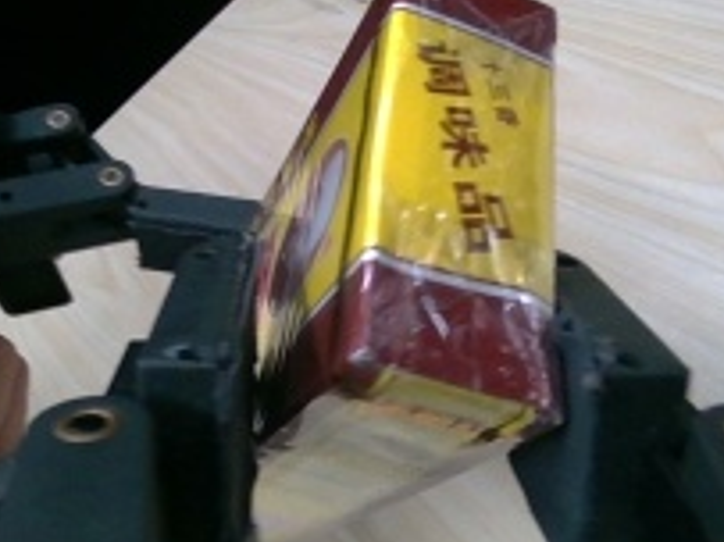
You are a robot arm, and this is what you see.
[request] Roughly how far is the point at (597, 201) from the box at (436, 201) in the actual scene? In centimeters, please.
[reply] 18.8 centimeters
[request] Is the point at (255, 112) nearer to the point the photo was taken from than the box at (436, 201)?
[reply] no
[request] Checking: how far is the point at (711, 301) from the point at (451, 358)? In centimeters, please.
[reply] 16.6 centimeters
[request] Which would the camera see as farther away: the point at (665, 372) or the point at (597, 201)?
[reply] the point at (597, 201)
[request] I'm wondering how far the point at (600, 23) is from the point at (665, 372). In centimeters, please.
[reply] 26.2 centimeters
